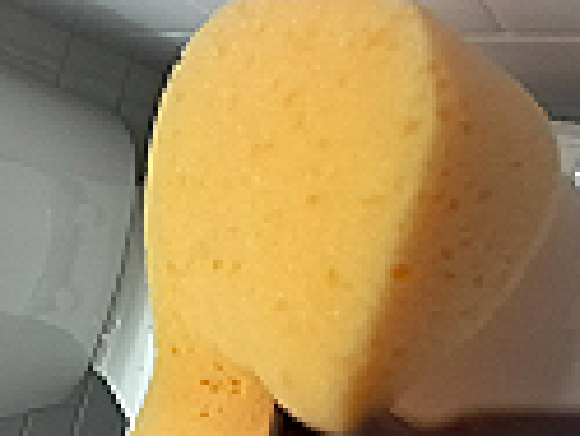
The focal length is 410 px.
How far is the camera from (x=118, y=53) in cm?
49.3

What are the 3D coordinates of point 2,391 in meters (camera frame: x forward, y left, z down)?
(0.374, 0.287, 0.174)

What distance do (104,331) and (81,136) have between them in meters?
0.206

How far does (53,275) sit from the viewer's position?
1.190 feet

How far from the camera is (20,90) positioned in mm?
349

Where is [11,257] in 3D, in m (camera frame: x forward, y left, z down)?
(0.336, 0.247, 0.035)

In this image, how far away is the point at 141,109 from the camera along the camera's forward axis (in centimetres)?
54.7

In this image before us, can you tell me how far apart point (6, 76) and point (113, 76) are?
6.73 inches

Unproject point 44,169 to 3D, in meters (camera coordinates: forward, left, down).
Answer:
(0.350, 0.225, -0.045)

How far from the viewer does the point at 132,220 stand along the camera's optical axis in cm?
41.7

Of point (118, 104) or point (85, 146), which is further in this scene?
point (118, 104)

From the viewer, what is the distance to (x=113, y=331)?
1.363 feet

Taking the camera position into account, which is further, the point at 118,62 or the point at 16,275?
the point at 118,62

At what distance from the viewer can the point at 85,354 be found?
0.413m

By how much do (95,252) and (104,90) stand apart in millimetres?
235

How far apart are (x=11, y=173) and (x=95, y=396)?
0.490 metres

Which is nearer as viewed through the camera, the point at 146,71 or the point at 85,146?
the point at 85,146

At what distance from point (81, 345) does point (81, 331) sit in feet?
0.059

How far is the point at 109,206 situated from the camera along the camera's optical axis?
395mm

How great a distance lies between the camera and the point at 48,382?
402 mm

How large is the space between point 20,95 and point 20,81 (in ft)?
0.065
